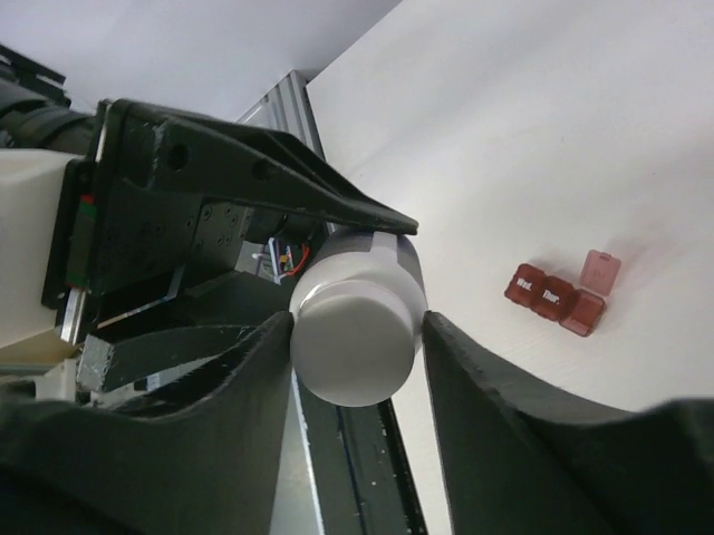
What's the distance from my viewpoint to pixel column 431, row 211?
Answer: Close to 53.9 cm.
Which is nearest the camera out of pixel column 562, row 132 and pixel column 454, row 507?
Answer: Pixel column 454, row 507, it seems.
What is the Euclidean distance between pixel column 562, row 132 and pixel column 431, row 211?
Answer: Estimated: 16.8 cm.
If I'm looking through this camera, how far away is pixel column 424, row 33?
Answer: 61.0 cm, roughly.
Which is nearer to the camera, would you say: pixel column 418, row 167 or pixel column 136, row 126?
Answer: Should be pixel column 136, row 126.
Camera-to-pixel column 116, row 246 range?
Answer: It's about 13.8 cm away.
